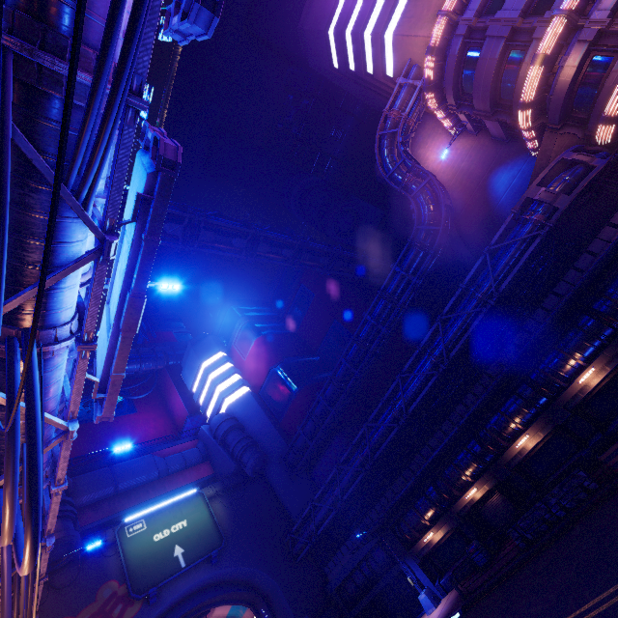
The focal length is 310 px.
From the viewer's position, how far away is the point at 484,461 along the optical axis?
791 inches

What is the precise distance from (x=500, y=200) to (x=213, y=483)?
38.8 meters

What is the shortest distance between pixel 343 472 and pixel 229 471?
13.8 m

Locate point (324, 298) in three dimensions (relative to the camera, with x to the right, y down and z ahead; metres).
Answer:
(2.29, -1.46, 44.50)

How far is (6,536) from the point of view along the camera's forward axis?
18.8 ft

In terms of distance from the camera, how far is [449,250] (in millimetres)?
43188

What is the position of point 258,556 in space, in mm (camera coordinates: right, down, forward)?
(-4637, 22657, 28266)

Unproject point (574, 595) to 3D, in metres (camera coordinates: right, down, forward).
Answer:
(8.52, 9.20, 9.93)

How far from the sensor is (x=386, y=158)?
89.7ft

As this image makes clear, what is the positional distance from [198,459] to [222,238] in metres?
26.9

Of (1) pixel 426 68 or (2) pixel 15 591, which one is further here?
(1) pixel 426 68

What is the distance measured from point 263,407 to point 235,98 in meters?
58.7

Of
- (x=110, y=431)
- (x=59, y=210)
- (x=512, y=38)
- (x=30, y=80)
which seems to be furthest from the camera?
(x=110, y=431)

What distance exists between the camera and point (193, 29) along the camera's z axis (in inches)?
209

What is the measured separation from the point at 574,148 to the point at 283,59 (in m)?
63.1

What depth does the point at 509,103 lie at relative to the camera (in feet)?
72.1

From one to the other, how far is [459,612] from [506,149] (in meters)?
33.5

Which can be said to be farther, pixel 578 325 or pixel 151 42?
pixel 578 325

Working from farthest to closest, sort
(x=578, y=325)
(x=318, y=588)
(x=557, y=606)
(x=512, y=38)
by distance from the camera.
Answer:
(x=318, y=588)
(x=512, y=38)
(x=578, y=325)
(x=557, y=606)

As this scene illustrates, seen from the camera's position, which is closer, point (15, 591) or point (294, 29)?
point (15, 591)

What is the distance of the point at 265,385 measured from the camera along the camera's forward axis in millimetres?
41406

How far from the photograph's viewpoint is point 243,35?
56031mm

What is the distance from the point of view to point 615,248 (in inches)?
576
